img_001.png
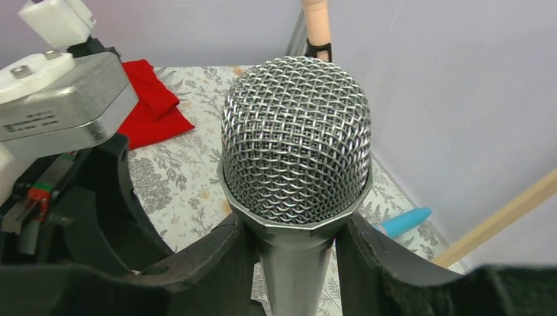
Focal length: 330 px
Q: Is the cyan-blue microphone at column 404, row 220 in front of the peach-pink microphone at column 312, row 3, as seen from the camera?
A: no
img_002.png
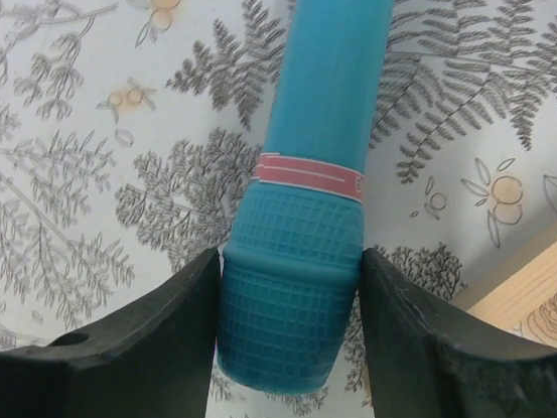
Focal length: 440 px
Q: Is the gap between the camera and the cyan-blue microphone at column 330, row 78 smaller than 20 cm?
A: yes
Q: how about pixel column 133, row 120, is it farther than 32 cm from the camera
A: no
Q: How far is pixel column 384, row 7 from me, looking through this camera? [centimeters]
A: 13.7 cm
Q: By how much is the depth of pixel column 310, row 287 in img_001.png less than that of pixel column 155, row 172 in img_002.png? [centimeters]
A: 4.9 cm
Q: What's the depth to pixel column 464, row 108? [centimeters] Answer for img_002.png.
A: 15.7 cm
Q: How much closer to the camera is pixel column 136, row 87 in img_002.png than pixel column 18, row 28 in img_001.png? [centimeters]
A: 40.4 cm
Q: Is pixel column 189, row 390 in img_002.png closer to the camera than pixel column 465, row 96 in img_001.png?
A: yes
